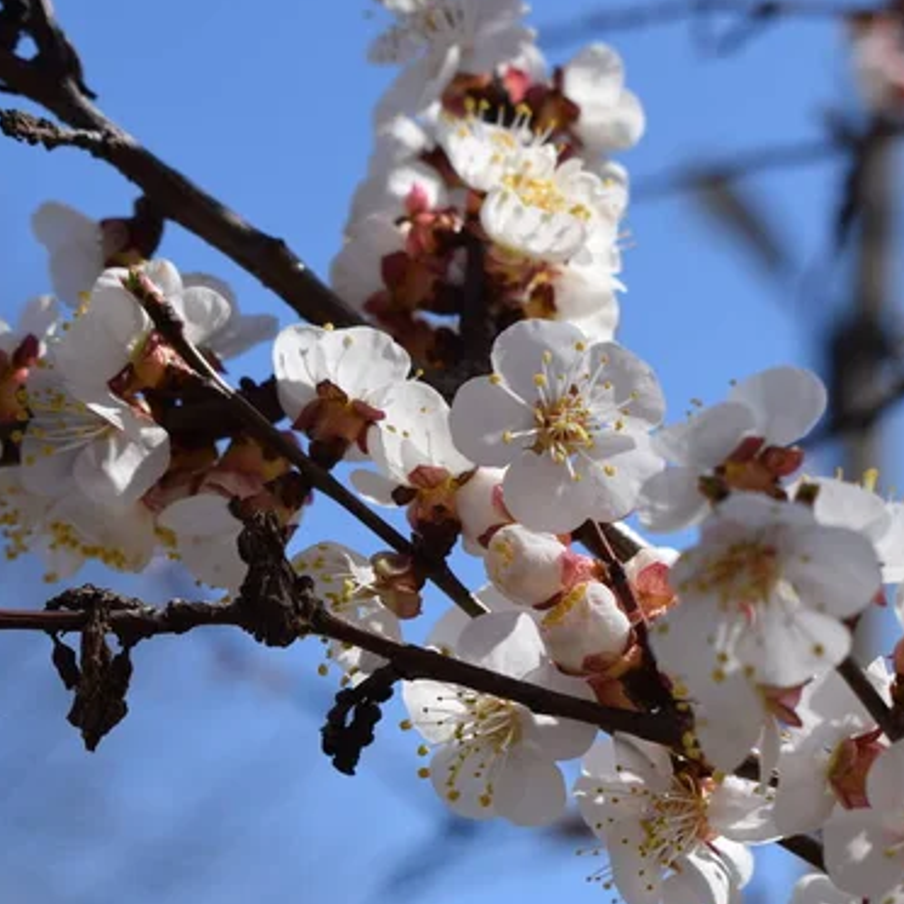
Could you tell me whether the white blossom near (562,426) would fit into a gap 0.05 metres wide? Return a boolean.
true
open gripper how much for the white petal near (783,402) (m)?
about 0.010 metres
Find the distance between the white blossom near (562,426) and the camera. Give it in m.
about 0.273 metres
